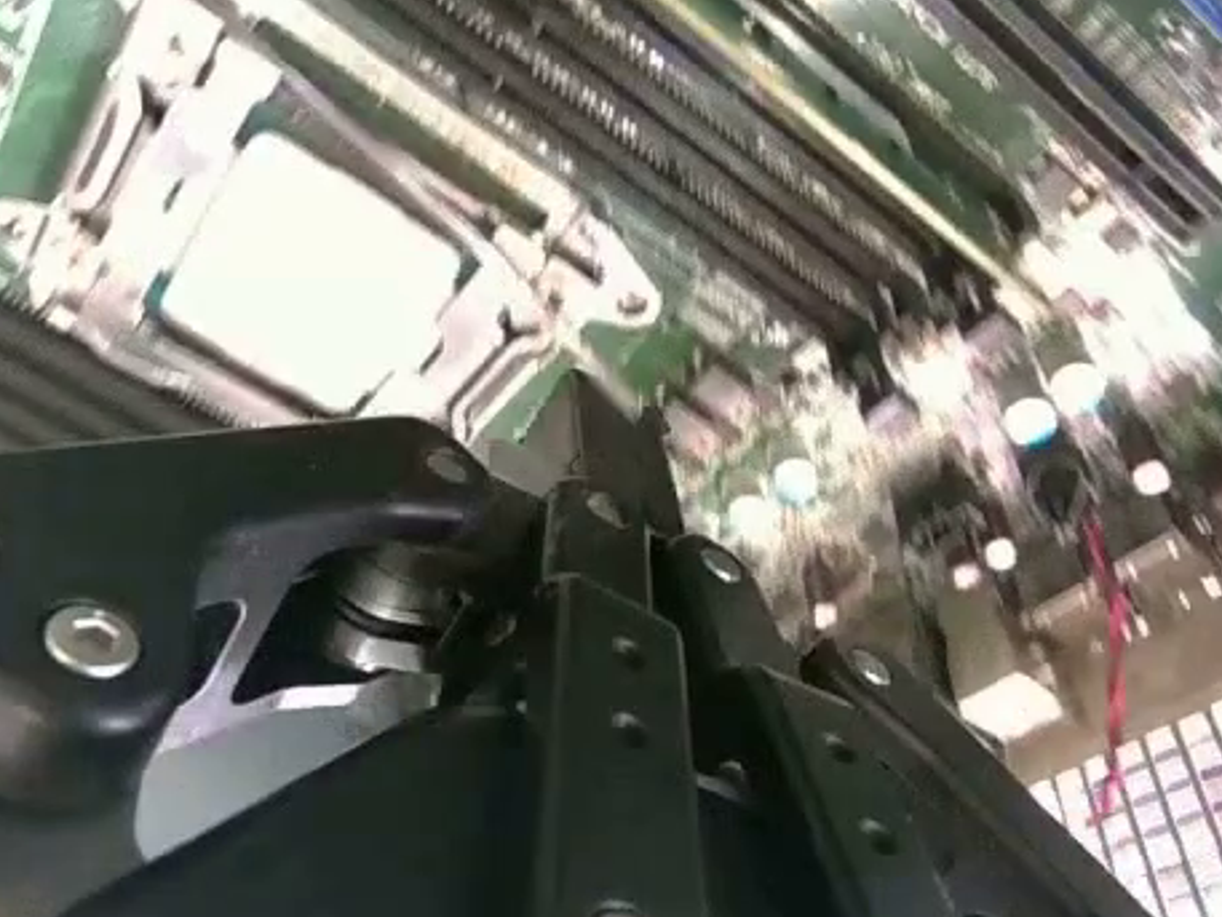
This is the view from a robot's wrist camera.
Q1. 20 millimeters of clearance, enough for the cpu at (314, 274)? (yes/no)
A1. no

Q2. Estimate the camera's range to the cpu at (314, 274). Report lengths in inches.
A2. The depth of the cpu at (314, 274) is 7.1 inches.

